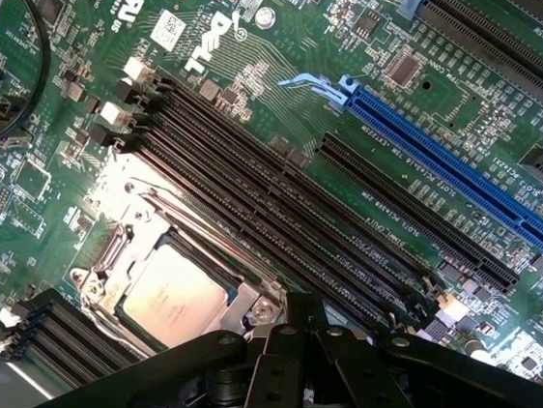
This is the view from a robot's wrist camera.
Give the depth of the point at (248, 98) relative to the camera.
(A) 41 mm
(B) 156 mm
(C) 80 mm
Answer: B
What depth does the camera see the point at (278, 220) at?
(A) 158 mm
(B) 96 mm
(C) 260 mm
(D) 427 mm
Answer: A
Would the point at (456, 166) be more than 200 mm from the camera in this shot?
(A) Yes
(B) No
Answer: B
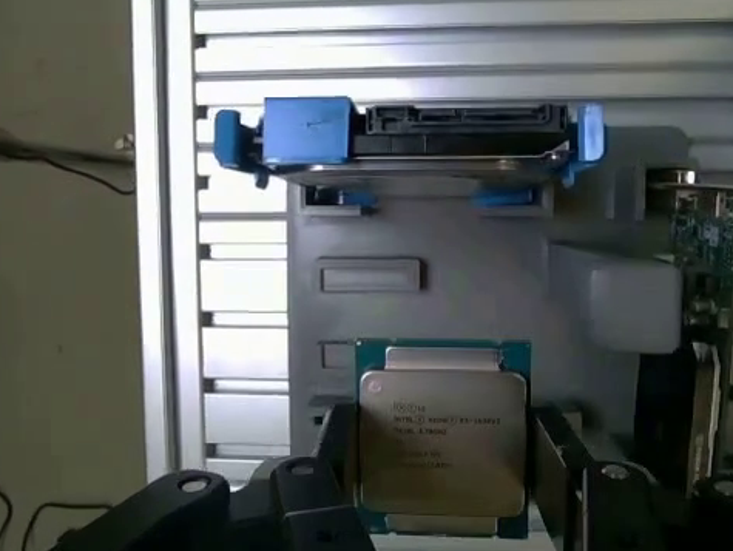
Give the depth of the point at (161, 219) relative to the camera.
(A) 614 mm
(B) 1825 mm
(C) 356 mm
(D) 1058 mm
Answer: C
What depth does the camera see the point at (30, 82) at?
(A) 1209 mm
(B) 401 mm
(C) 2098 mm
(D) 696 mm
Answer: A
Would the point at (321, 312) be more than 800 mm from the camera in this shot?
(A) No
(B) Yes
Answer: A
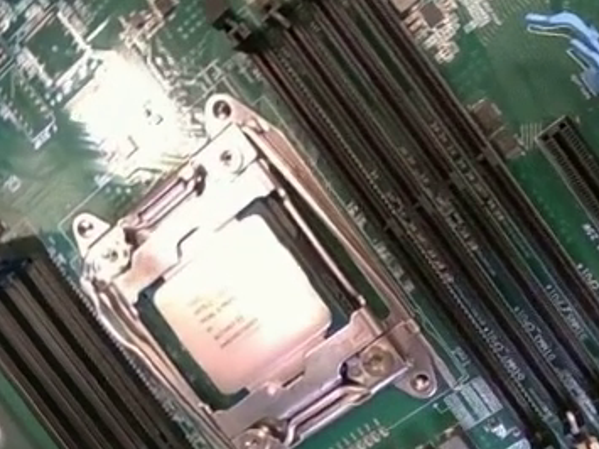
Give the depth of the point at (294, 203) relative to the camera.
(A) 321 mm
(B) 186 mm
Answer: B
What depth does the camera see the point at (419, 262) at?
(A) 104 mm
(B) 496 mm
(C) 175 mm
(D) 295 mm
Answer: C
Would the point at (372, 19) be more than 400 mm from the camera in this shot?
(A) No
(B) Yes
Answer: A
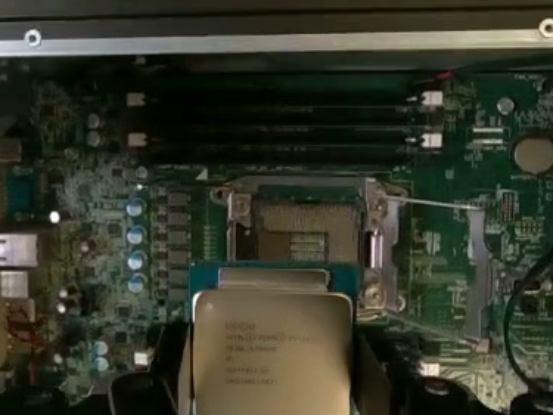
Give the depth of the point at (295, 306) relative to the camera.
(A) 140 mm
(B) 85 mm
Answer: A
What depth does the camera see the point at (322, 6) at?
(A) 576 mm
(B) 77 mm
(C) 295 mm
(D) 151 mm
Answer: D
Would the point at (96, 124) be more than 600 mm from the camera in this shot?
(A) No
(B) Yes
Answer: A
